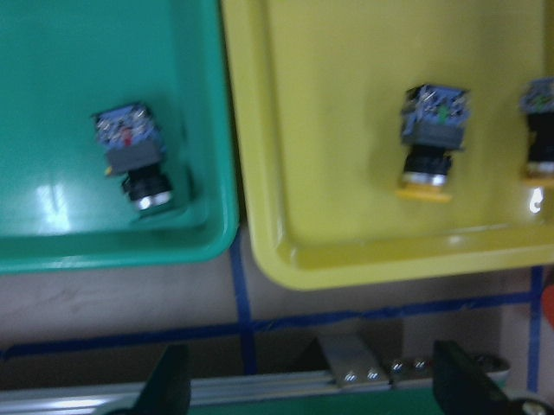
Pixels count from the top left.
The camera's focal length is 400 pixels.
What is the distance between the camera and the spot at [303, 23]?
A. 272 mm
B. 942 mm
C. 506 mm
A
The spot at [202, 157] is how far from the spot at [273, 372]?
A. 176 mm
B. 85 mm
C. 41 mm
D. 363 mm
A
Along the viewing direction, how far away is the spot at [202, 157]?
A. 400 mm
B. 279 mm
B
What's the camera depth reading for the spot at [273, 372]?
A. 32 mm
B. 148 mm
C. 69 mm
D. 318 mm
D
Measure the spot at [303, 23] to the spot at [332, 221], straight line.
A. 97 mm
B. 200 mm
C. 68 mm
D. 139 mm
D
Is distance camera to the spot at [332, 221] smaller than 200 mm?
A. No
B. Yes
A
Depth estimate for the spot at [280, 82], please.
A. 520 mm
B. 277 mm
B
